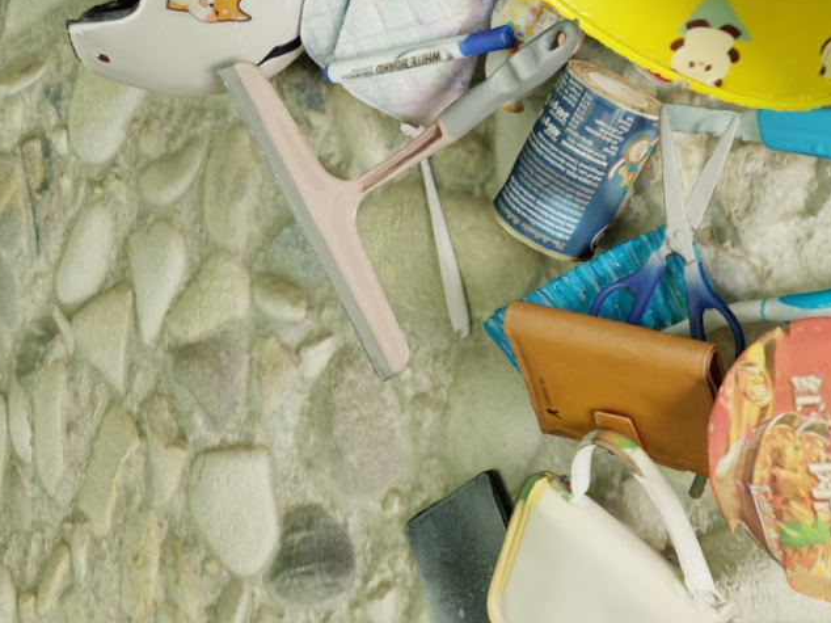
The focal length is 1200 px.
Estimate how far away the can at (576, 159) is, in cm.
76.9
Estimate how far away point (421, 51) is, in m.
0.796
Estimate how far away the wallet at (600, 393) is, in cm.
70.5
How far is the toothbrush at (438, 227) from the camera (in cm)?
88.1
